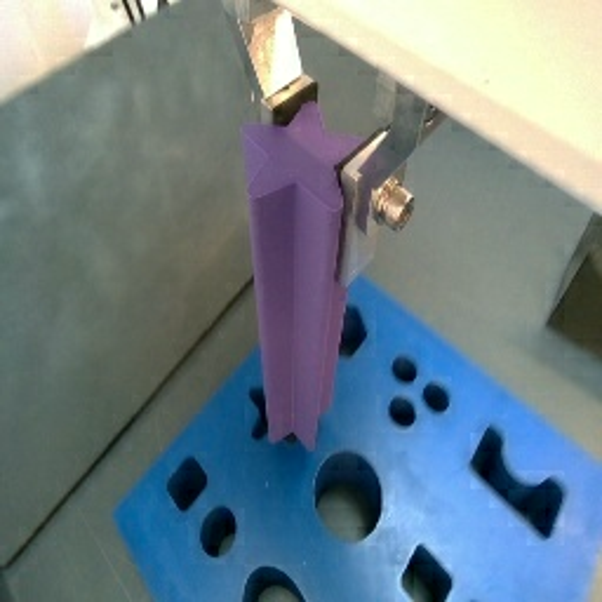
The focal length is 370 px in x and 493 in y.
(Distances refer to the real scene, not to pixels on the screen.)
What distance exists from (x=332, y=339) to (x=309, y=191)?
2.81 inches

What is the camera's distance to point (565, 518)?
218 millimetres

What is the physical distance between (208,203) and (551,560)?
33.2cm

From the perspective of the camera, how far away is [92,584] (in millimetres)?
261

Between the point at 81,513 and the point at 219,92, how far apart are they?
31.0cm

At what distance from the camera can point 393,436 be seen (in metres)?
0.25

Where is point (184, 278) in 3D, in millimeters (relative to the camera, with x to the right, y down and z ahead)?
(-103, -18, 346)

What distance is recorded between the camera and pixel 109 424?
12.04 inches

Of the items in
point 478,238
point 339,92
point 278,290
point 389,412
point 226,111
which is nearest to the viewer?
point 278,290

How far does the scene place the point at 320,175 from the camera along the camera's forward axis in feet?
0.41

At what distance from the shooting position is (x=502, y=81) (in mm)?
67

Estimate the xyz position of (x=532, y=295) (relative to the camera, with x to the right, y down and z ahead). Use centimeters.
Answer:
(23.6, -0.6, 36.1)

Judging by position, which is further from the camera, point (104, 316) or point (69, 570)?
point (104, 316)

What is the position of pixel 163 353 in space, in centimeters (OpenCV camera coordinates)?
(-11.8, 3.4, 33.2)

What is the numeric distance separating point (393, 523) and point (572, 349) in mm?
230

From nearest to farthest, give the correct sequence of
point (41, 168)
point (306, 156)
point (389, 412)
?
point (306, 156), point (389, 412), point (41, 168)

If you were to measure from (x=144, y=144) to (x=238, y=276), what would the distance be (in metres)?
0.13

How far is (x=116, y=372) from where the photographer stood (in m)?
0.31

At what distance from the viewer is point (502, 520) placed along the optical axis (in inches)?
8.66

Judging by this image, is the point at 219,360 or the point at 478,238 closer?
the point at 219,360

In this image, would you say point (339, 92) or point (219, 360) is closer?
point (219, 360)

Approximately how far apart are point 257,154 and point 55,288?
23.8 cm

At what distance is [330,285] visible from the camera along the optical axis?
152 millimetres
